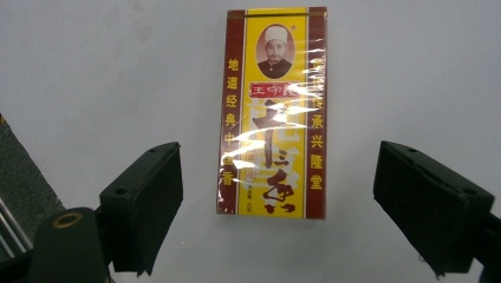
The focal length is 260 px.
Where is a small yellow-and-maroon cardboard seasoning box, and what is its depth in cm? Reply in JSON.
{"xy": [272, 185], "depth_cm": 13.7}
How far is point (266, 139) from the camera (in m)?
0.14
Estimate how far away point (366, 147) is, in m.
0.16
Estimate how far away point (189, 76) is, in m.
0.17
